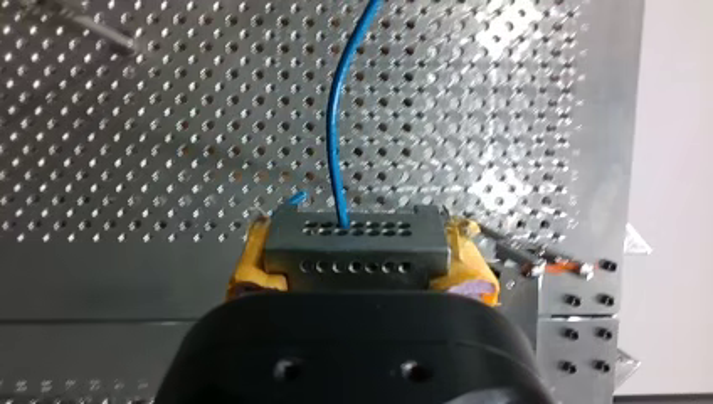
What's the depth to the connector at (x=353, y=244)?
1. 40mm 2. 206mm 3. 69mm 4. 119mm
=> 4.
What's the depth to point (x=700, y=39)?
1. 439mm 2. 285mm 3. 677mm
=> 1.
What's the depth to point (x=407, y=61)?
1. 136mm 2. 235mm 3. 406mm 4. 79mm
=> 3.
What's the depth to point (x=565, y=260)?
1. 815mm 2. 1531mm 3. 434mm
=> 3.
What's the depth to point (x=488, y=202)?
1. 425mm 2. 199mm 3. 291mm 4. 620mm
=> 1.
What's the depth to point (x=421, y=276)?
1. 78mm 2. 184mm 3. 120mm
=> 3.
